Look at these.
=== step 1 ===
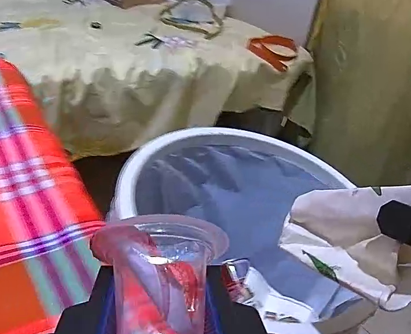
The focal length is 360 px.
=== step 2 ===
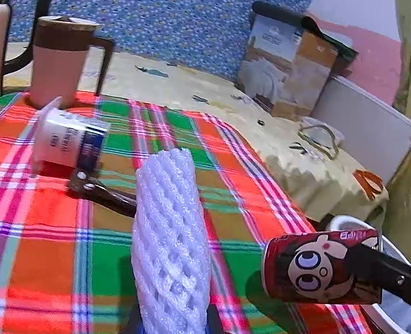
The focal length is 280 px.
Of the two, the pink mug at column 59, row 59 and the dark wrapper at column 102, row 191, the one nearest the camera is the dark wrapper.
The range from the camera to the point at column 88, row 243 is 175 millimetres.
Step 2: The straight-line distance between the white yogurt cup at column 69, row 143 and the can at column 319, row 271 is 213 millimetres.
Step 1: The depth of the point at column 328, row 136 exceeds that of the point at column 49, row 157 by 805 millimetres.
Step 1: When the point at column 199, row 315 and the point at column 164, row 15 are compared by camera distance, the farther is the point at column 164, row 15.
